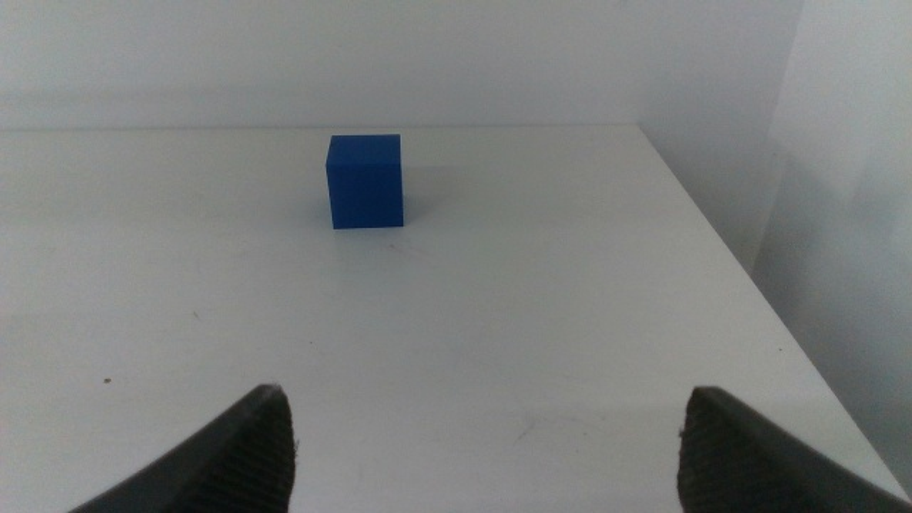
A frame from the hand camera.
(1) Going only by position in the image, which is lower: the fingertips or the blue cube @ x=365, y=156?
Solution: the fingertips
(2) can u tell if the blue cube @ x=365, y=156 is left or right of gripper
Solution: left
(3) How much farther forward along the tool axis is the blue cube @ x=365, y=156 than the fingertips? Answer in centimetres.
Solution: 34.8
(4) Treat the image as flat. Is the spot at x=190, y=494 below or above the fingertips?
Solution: below
